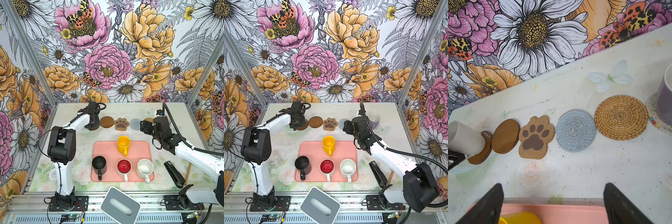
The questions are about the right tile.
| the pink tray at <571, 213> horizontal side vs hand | right |
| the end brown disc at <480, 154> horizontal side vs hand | left |
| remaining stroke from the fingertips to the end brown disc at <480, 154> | 26 cm |
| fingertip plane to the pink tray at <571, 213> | 8 cm |
